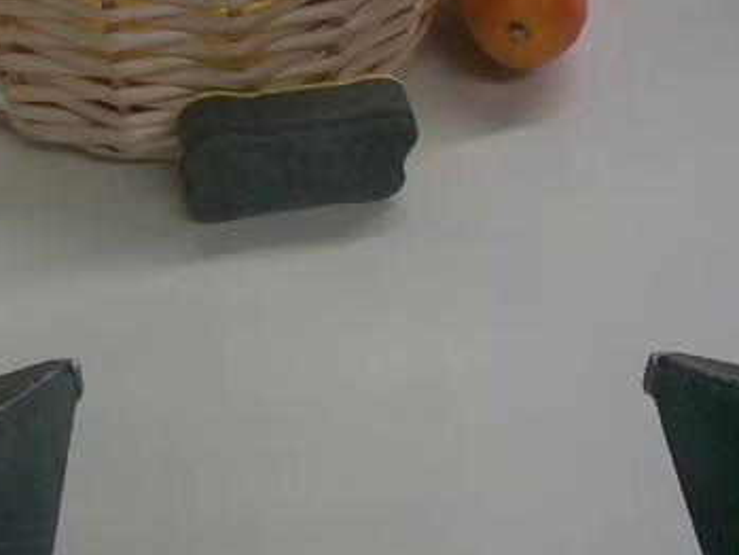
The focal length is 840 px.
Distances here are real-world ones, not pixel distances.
Prompt: What's the distance between pixel (204, 274) and pixel (365, 96)?
Response: 2.8 inches

Prompt: What's the distance between pixel (244, 208) and pixel (341, 246)?
Response: 1.3 inches

Prompt: What's the distance between pixel (11, 441) and pixel (456, 106)?
Response: 9.9 inches

Prompt: What's the distance to pixel (377, 265) from the camera position?
Response: Roughly 10.2 inches from the viewpoint.

Prompt: From where this photo was taken, how far away is pixel (341, 246)?
Response: Around 10.3 inches.

Prompt: Which has more distance from the camera: pixel (204, 274) or pixel (456, 106)?
Response: Pixel (456, 106) lies farther out.

Prompt: In terms of depth, which comes first from the camera: pixel (11, 441) or pixel (365, 96)?
Response: That would be pixel (11, 441).

Prompt: Estimate depth: pixel (244, 208).
Response: That's 10.2 inches.

